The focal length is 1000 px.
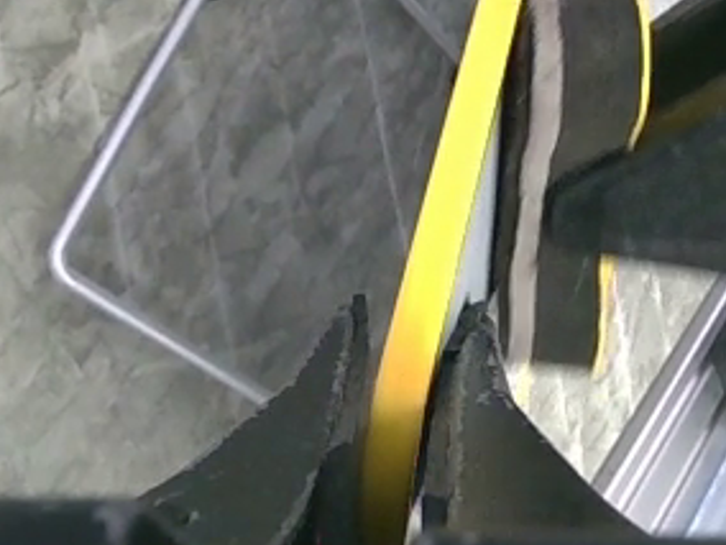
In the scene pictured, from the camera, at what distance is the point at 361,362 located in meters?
0.124

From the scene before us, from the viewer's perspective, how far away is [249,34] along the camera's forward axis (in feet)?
0.995

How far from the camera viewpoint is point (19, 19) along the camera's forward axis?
25.5 cm

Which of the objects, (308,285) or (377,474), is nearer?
(377,474)

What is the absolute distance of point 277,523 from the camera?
0.078 m

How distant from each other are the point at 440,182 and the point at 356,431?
3.3cm

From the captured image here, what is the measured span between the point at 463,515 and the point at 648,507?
0.414 m

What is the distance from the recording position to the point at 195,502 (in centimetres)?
8.4

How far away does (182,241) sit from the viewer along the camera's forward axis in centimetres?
29.0

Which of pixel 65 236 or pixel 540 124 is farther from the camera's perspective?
pixel 65 236

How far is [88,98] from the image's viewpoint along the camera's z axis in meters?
0.269

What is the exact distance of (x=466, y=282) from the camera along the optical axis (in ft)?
0.435

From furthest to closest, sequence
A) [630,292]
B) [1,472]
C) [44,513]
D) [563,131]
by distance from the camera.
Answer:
[630,292] → [1,472] → [563,131] → [44,513]

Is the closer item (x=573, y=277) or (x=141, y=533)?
(x=141, y=533)

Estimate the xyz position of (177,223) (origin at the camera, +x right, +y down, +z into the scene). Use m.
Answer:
(-0.052, -0.014, 0.288)

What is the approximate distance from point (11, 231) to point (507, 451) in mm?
193

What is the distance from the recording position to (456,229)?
0.390ft

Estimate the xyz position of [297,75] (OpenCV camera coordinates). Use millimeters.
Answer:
(-20, -62, 317)

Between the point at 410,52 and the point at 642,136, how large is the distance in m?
0.217

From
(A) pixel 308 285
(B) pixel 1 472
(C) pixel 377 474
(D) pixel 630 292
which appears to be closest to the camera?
(C) pixel 377 474

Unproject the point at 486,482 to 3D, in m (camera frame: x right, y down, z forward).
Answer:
(0.011, 0.018, 0.086)

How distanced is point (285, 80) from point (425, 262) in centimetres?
20.7

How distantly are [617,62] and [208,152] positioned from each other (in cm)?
17.6
